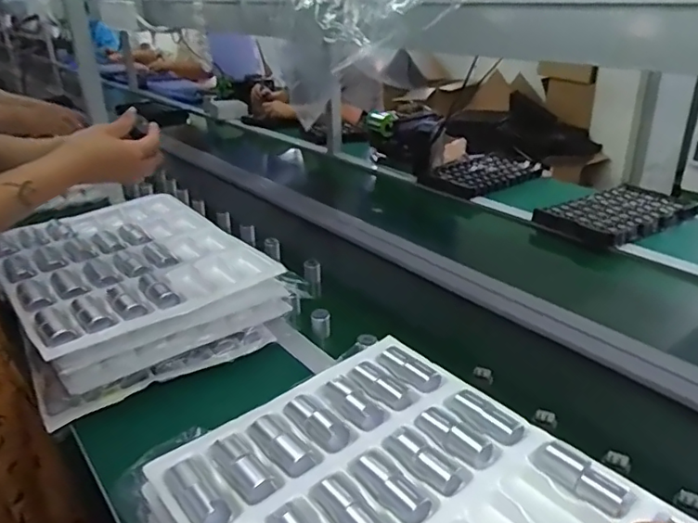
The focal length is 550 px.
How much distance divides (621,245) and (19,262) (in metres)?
1.11

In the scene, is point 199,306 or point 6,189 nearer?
point 6,189

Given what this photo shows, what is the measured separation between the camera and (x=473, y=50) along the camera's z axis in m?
0.46

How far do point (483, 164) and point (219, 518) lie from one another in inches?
52.45

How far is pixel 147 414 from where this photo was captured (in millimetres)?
765

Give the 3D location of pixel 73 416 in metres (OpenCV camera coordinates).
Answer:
(-0.348, 0.197, 0.707)

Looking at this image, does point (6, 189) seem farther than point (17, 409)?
No

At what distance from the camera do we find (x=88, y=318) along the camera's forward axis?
2.256ft

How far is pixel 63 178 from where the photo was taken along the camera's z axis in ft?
2.18

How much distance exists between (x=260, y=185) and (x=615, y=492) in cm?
191.6

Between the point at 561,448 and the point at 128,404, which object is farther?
the point at 128,404

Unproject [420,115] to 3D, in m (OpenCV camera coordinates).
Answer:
(0.223, -0.457, 1.707)

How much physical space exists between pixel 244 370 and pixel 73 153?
1.228 ft

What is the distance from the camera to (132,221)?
0.99m

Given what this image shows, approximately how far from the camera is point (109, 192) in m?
1.46

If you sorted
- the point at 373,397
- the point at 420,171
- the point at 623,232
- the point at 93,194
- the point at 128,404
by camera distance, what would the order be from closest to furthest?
the point at 373,397 < the point at 128,404 < the point at 623,232 < the point at 93,194 < the point at 420,171

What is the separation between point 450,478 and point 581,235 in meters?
0.86

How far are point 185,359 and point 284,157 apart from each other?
166.4cm

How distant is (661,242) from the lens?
119.1 centimetres

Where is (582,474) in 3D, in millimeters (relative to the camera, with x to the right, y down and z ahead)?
(203, 185, 470)

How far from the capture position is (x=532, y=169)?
156.8cm

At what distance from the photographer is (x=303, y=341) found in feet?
2.88

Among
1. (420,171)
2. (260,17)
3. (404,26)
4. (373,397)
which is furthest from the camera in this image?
(420,171)
